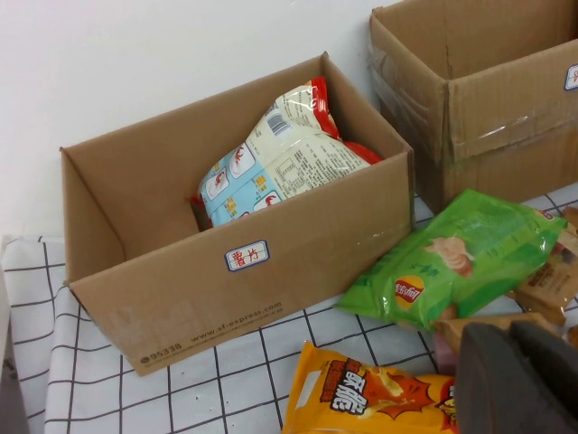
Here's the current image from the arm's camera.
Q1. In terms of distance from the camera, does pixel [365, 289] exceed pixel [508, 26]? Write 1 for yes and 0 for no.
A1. 0

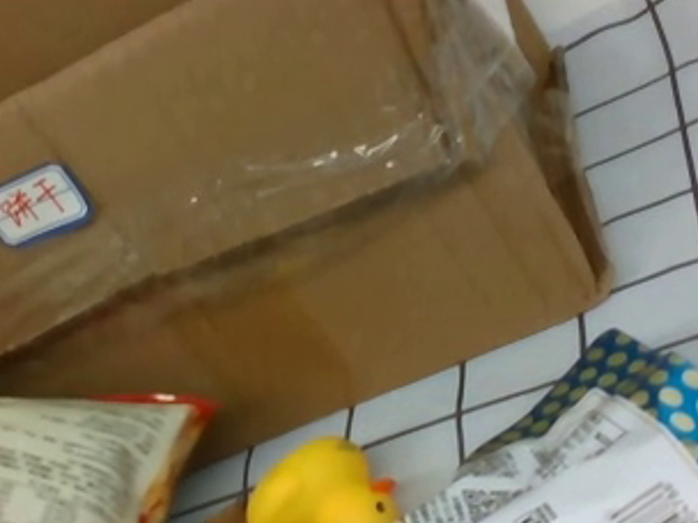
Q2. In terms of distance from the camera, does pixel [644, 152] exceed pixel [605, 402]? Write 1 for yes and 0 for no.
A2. 1

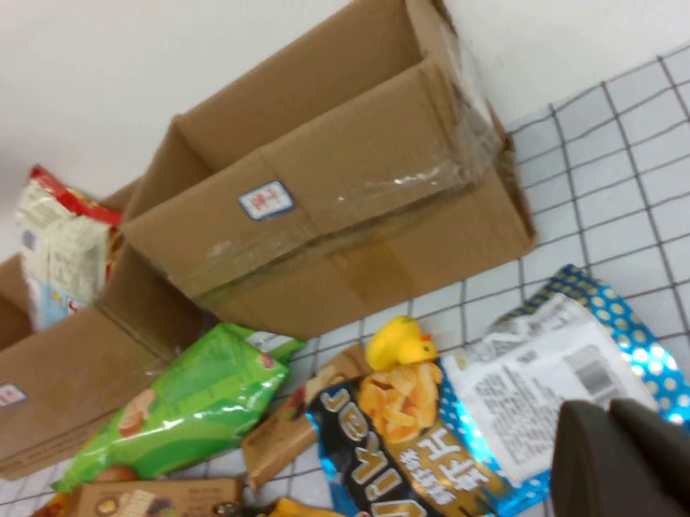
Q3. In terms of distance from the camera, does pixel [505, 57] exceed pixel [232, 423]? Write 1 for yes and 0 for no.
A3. 1

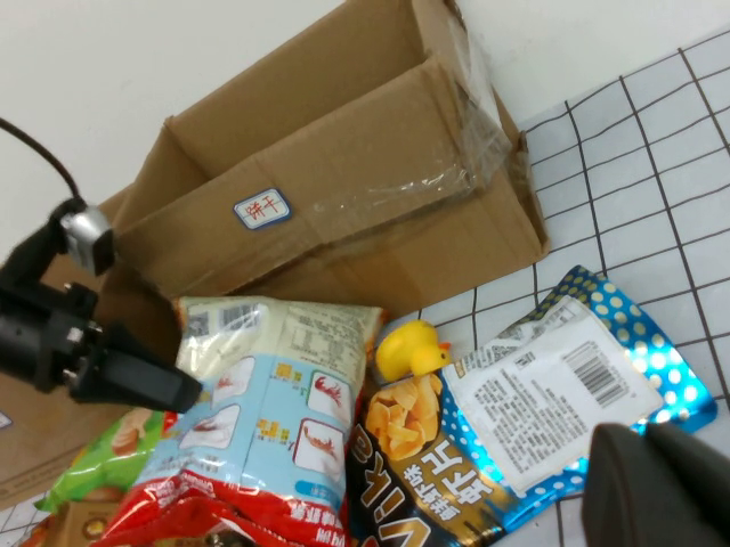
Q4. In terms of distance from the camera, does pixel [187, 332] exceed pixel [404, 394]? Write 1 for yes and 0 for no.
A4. 1

